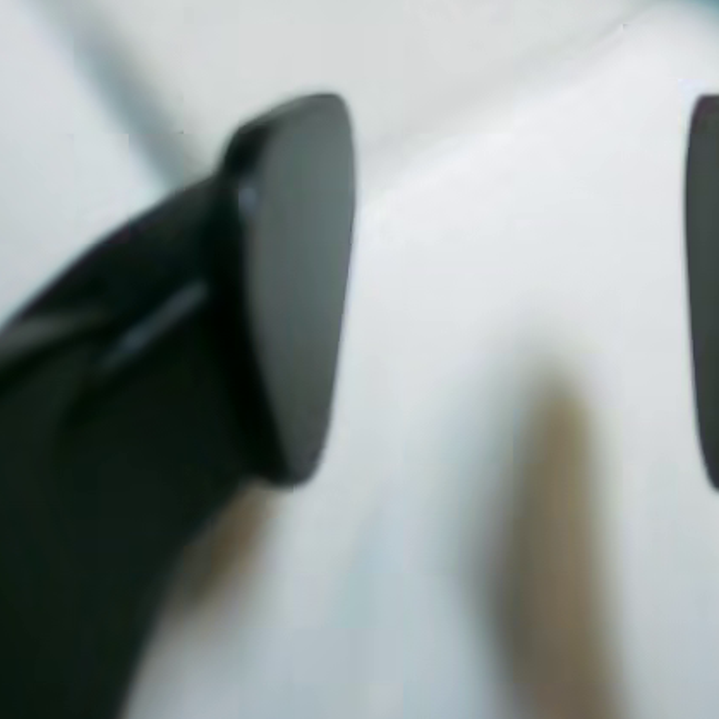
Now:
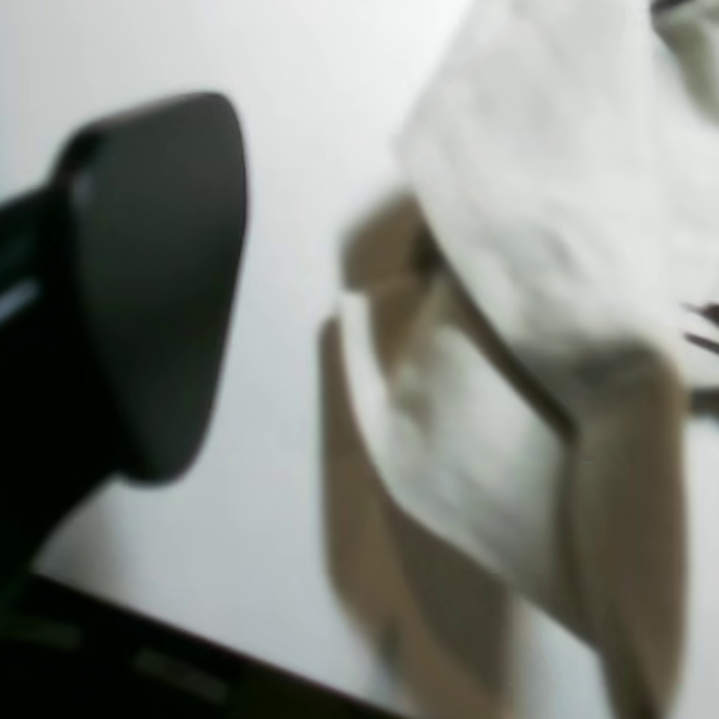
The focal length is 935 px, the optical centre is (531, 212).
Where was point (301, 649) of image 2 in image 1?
out of view
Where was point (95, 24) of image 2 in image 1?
out of view
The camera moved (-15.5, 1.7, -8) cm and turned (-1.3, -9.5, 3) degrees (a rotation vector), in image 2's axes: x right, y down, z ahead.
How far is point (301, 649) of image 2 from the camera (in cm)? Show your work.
Match in image 1: out of view, so can't triangulate
Depth by eye ≈ 20.1 cm
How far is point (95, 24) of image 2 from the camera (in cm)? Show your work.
Match in image 1: out of view, so can't triangulate
Depth by eye ≈ 21.3 cm
